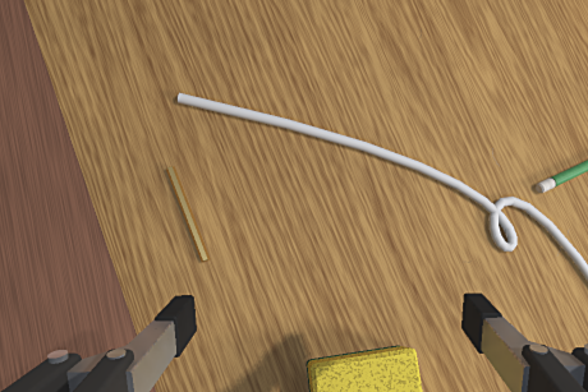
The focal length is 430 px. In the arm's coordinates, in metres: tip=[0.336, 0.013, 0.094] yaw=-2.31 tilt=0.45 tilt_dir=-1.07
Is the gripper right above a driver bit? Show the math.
Driver bit: pixel (188, 213)
Where the gripper would land: (307, 314)
Offset right in the image ~ -0.066 m
Offset up in the image ~ 0.055 m
Image right, in the arm's axes = (cos(yaw), sin(yaw)) = (cos(-2.31), sin(-2.31)) = (-0.674, -0.739)
Image up, in the arm's axes = (-sin(yaw), cos(yaw)) = (0.739, -0.674)
Move = offset right * image right + offset up * image up = -0.066 * (-0.674, -0.739) + 0.055 * (0.739, -0.674) = (0.085, 0.012) m
Target = tip + move = (0.336, 0.013) + (0.085, 0.012) = (0.421, 0.025) m
Distance to move = sqrt(0.085**2 + 0.012**2) = 0.086 m
Lined up (within 0.02 m)? 0.086 >= 0.02, so no
